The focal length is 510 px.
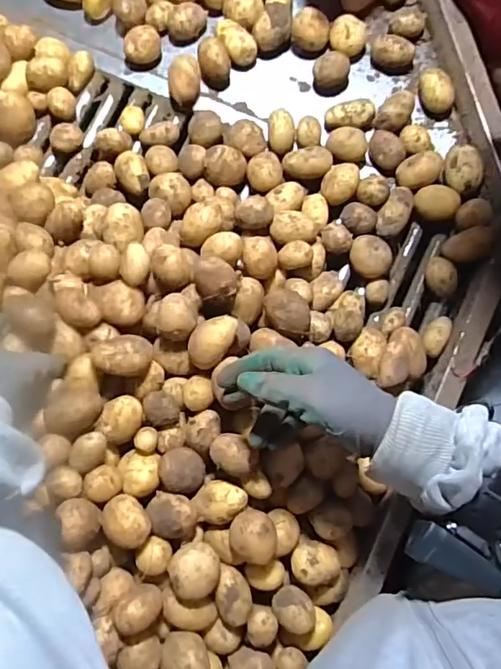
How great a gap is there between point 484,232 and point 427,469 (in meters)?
0.328

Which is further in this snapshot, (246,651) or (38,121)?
(38,121)

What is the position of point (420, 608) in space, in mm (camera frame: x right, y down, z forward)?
(134, 216, 392)

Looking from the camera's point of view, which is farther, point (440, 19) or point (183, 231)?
point (440, 19)

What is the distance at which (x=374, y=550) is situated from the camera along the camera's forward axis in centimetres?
53.2

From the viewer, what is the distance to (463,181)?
61.5 cm

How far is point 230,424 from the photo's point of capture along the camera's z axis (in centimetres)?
53.5

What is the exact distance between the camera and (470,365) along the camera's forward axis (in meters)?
0.557

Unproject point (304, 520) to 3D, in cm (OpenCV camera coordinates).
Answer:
(5.7, 19.9, 53.8)

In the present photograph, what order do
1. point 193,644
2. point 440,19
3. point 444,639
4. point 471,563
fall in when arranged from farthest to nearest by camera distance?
point 440,19 > point 193,644 > point 471,563 > point 444,639

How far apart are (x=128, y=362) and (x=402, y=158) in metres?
0.408

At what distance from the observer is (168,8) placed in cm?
67.0

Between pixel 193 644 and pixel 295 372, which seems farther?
pixel 193 644

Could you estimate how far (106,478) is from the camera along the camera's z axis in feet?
1.640

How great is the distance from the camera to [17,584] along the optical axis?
317mm

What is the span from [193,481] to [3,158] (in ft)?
1.477

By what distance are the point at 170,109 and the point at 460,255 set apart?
41.6 cm

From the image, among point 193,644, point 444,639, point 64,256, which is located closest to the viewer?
point 444,639

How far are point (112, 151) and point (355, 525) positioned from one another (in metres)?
0.532

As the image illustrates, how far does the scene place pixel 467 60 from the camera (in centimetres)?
63.0

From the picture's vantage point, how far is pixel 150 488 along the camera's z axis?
1.703 ft

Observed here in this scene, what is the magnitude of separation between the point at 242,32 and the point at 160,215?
0.268m

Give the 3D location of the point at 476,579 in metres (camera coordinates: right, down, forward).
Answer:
(0.169, 0.183, 0.370)
